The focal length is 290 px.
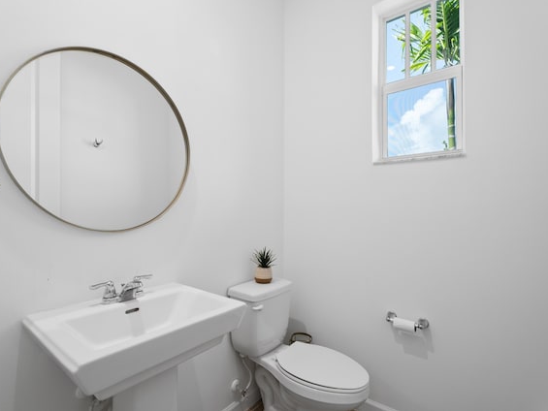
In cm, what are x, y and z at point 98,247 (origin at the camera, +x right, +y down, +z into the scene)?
(-69, 17, 111)

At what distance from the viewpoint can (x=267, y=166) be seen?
6.30 ft

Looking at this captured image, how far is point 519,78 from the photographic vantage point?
1.30 meters

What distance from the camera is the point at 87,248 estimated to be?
3.56 ft

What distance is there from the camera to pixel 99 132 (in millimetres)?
1141

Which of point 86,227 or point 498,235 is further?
point 498,235

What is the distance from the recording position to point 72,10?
41.3 inches

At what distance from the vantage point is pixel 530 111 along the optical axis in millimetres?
1279

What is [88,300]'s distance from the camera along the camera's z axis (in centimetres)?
109

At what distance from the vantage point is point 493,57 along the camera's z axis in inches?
53.4

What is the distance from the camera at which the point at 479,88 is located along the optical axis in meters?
1.39

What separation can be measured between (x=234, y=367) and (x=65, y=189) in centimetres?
129

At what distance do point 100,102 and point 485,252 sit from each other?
1815 millimetres

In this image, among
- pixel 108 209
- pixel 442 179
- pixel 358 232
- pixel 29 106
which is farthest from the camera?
pixel 358 232

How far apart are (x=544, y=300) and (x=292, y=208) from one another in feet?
4.35

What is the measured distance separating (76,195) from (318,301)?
1497 mm

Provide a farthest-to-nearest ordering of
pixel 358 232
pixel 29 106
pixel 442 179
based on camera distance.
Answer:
pixel 358 232
pixel 442 179
pixel 29 106

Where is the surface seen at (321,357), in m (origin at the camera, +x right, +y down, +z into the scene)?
(0.25, 0.79, 1.52)

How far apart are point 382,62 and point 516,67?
26.0 inches

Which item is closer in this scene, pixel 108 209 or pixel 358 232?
pixel 108 209

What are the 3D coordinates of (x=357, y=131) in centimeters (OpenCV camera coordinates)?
(50, -44, 174)

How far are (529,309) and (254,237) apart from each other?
1.36 metres

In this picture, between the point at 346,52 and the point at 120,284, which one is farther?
the point at 346,52
